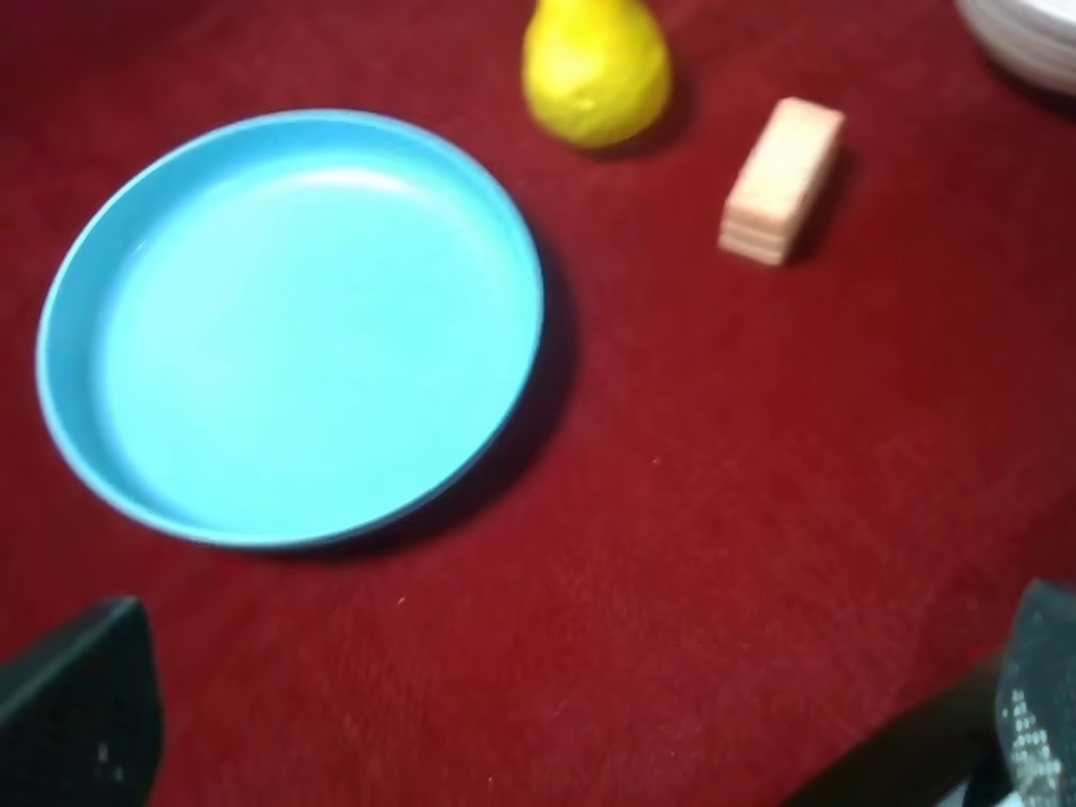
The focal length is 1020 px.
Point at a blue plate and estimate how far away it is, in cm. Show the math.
Position in the image: (286, 321)
Edges: (39, 329), (542, 329)
Apparent span = 542 - 39 = 503 px
Real span ≈ 21.1 cm
Distance from the camera = focal length * real span / apparent span = 1020 * 21.1 / 503 = 42.8 cm
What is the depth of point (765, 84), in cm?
50.1
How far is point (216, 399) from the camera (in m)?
0.445
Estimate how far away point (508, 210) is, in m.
0.445
